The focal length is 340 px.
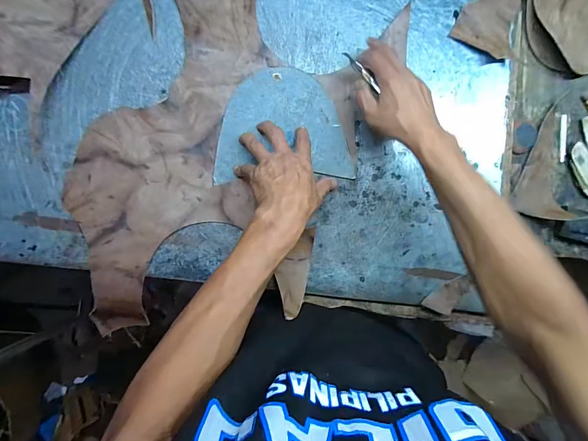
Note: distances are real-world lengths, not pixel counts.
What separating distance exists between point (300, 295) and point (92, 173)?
31.4cm

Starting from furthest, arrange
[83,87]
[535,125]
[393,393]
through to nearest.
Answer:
[535,125], [83,87], [393,393]

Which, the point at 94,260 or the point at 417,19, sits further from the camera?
the point at 417,19

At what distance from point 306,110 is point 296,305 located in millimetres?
267

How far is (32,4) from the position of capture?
40.2 cm

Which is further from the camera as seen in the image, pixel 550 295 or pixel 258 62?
pixel 258 62

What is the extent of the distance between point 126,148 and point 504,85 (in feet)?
1.860

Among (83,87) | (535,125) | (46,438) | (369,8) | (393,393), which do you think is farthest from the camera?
(46,438)

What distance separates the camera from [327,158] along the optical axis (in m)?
0.483

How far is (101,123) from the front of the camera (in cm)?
44.4

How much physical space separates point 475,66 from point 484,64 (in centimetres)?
1.6

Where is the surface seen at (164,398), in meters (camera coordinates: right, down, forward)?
(-0.101, 0.139, 0.279)

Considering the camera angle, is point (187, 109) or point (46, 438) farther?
point (46, 438)

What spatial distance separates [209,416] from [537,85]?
2.185 feet

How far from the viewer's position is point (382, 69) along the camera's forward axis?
0.400 meters

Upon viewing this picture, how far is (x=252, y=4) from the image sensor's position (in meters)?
0.462

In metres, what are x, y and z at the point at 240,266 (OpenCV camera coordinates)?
(-0.051, 0.043, 0.336)

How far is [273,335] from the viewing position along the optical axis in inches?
14.51

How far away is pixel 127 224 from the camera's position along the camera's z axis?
17.73 inches

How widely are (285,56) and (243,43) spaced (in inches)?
2.38

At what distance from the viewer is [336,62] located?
482mm

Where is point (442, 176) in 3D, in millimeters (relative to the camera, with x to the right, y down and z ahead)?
(165, -50, 369)

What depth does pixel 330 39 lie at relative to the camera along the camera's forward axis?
0.478 meters
